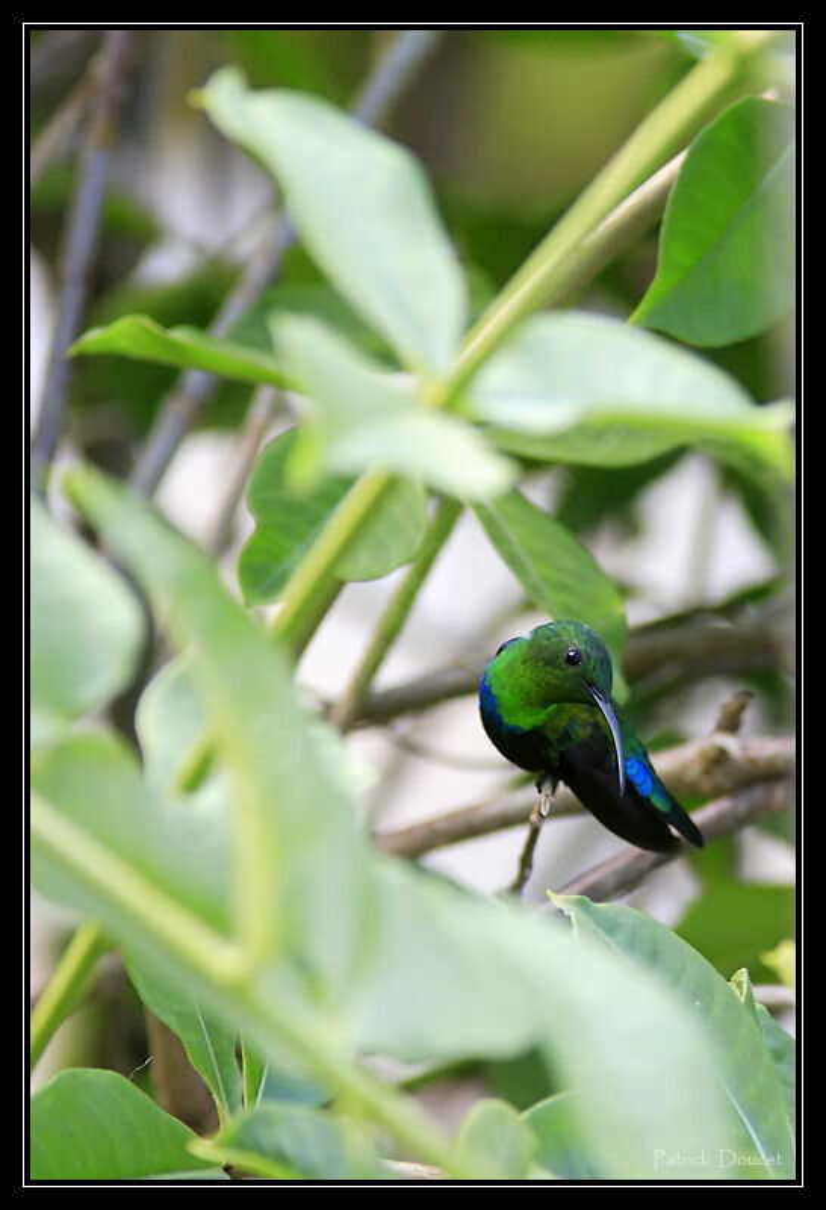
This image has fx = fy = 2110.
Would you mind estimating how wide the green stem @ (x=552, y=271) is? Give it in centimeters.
0.7 cm
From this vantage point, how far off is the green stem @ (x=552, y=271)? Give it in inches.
12.9 in
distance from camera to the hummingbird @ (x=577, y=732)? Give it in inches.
19.3 in
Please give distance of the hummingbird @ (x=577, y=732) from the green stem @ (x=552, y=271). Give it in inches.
7.2 in
